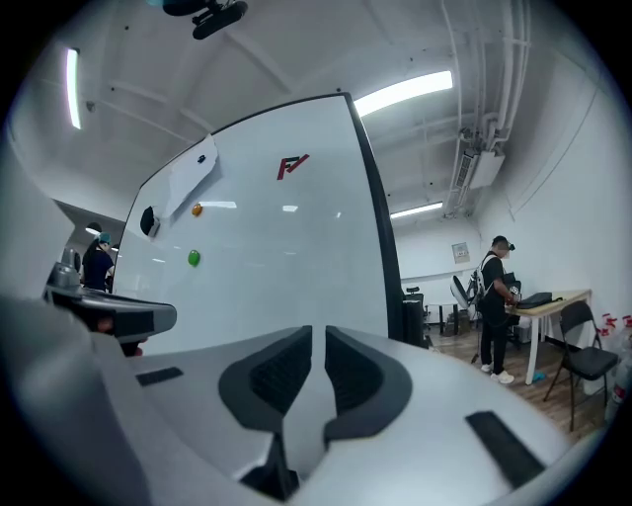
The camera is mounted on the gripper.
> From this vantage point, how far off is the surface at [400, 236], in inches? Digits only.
173.3
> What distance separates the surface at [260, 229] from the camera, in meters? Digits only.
0.235
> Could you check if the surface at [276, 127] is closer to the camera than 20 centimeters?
Nope.
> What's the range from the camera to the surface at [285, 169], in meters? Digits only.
0.265
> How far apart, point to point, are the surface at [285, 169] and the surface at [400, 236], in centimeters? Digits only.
491.7
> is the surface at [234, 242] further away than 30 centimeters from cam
Nope.
